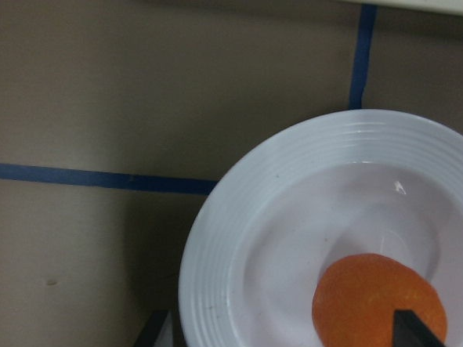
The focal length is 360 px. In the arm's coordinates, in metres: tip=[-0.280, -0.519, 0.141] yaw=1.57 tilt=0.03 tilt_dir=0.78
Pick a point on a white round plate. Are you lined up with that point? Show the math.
White round plate: pixel (245, 290)
Spot straight below the gripper: (265, 251)
Offset right in the picture ≈ -0.015 m
Offset up in the picture ≈ -0.026 m
Picture right, in the arm's axes = (cos(yaw), sin(yaw)) = (cos(1.57), sin(1.57)) = (0.001, 1.000)
Picture up, in the arm's axes = (-sin(yaw), cos(yaw)) = (-1.000, 0.001)
Move = offset right × picture right + offset up × picture up = -0.015 × (0.001, 1.000) + (-0.026) × (-1.000, 0.001) = (0.026, -0.015) m
Target = tip + move = (-0.280, -0.519) + (0.026, -0.015) = (-0.254, -0.534) m
Distance to move = √(0.026² + (-0.015)²) = 0.030 m
Lined up (within 0.02 m)? 0.030 ≥ 0.02, so no
